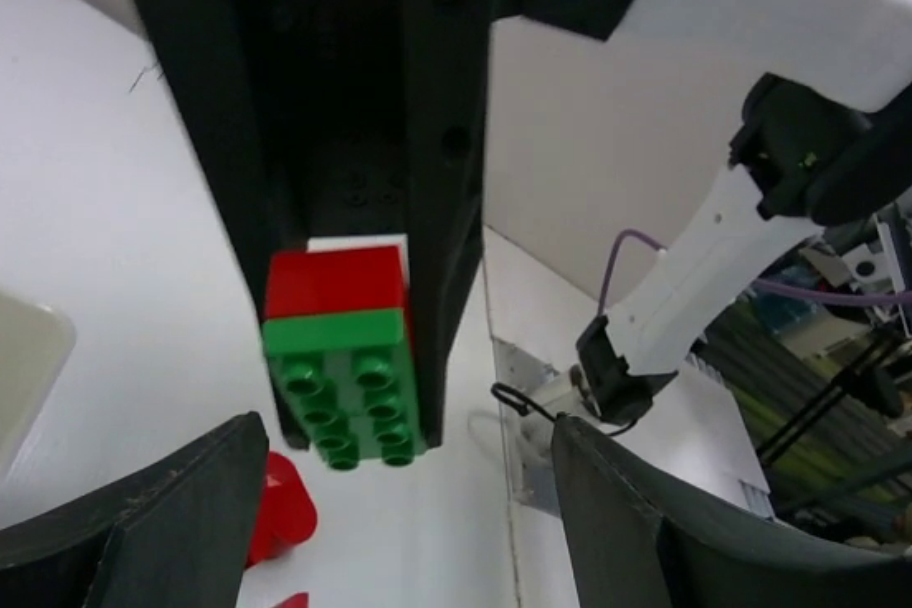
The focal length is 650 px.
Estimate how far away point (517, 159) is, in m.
0.778
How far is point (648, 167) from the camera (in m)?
0.793
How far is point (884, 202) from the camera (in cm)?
38.2
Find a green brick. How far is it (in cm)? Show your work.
Pixel: (341, 367)
Edges: (286, 400), (413, 382)
Span in pixels = √((413 − 286)² + (400 − 382)²) = 128 px
True span ≈ 3.1 cm
Distance from the camera = focal length × true span / span in pixels = 650 × 3.1 / 128 = 15.7 cm
